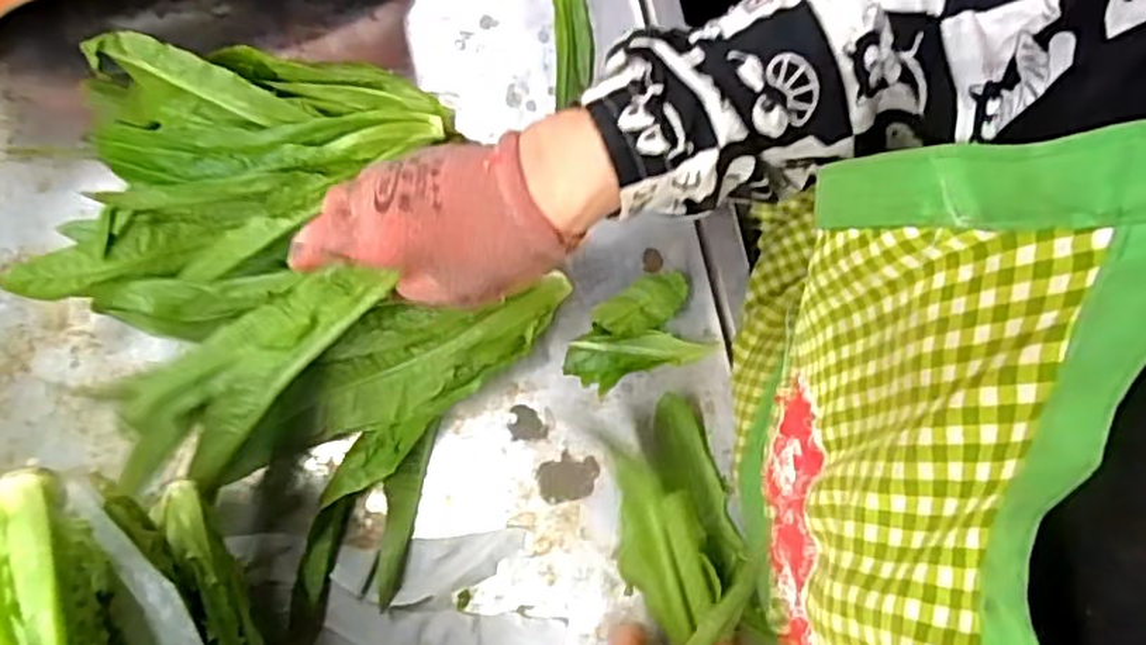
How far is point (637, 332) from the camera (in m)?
0.477
